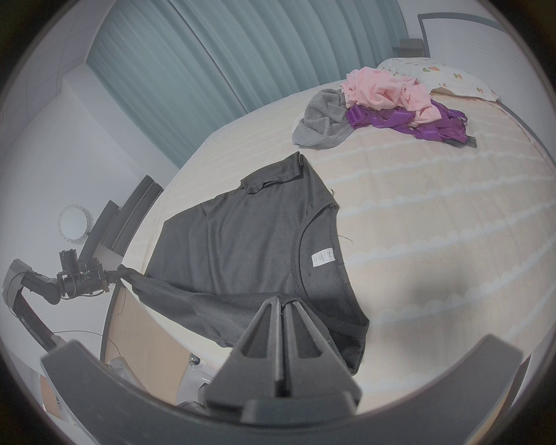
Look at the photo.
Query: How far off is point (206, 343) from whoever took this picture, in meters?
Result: 0.187 meters
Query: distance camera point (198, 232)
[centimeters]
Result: 35.7 centimeters
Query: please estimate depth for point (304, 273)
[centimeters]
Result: 19.8 centimeters
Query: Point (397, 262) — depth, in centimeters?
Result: 15.1 centimeters
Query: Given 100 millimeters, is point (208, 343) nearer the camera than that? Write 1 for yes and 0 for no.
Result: 0
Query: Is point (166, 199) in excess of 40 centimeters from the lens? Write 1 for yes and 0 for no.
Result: 1
